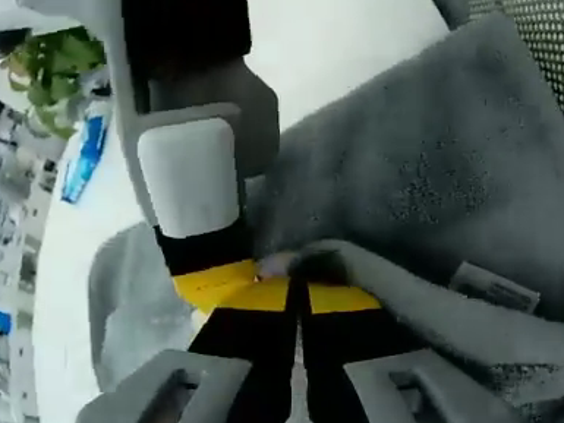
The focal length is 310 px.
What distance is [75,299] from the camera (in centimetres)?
40.4

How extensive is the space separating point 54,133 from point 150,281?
51.2 centimetres

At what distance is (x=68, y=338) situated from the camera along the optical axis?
0.406m

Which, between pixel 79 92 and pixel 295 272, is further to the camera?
pixel 79 92

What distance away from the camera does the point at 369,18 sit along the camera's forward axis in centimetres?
16.2

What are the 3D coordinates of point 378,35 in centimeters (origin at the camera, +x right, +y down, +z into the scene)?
(5.7, -10.1, 15.4)

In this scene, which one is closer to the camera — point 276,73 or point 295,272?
point 295,272

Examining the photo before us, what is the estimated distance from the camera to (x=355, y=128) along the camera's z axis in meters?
0.137

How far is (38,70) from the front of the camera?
40.9cm

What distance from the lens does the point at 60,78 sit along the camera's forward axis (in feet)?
1.394

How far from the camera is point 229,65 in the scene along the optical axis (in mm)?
71

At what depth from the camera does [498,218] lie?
0.097 meters

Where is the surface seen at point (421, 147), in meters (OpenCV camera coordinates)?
(0.059, -0.025, 0.120)

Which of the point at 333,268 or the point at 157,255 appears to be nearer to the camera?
the point at 333,268

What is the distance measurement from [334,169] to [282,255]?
46 millimetres

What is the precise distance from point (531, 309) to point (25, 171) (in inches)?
147.86

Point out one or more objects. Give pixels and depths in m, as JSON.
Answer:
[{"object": "grey towel", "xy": [456, 173], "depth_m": 0.110}]

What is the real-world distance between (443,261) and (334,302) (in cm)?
4.7
